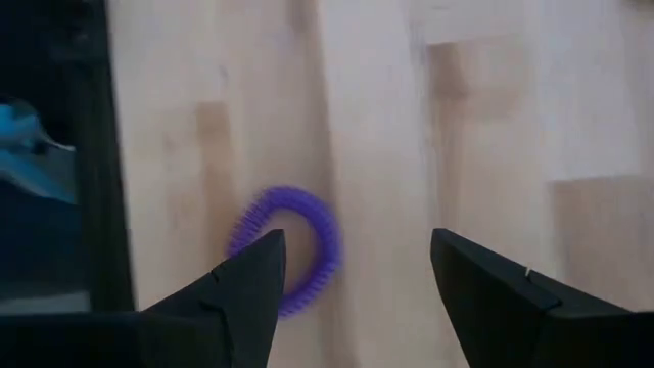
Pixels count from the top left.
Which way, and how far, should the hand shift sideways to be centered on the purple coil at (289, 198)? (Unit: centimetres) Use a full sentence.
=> To line the gripper up with the purple coil at (289, 198), it needs to move 2.9 cm left.
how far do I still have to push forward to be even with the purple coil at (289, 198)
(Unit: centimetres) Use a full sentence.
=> Ignoring sideways offset, the purple coil at (289, 198) is ahead of the fingertips along the gripper's axis by 3.2 cm.
